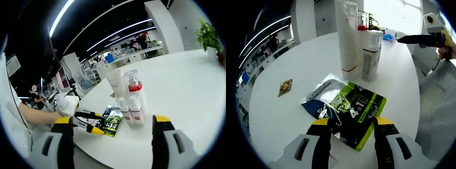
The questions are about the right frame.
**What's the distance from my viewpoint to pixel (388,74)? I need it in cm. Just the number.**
21

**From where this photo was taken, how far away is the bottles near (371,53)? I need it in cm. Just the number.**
13

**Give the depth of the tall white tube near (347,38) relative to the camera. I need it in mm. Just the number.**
111

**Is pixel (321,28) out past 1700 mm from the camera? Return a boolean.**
true

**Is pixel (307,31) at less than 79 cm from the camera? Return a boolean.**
false

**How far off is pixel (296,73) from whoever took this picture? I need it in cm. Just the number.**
22

